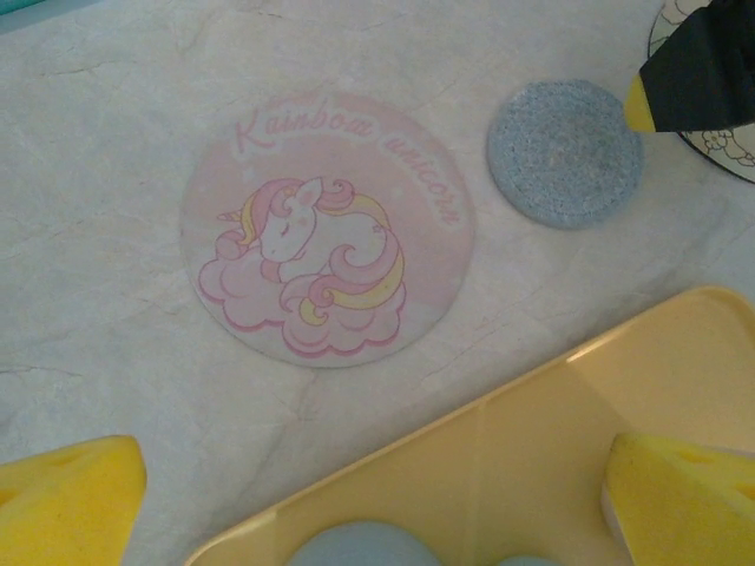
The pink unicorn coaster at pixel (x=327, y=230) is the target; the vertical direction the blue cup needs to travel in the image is up.
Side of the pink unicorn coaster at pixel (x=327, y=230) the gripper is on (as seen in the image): right
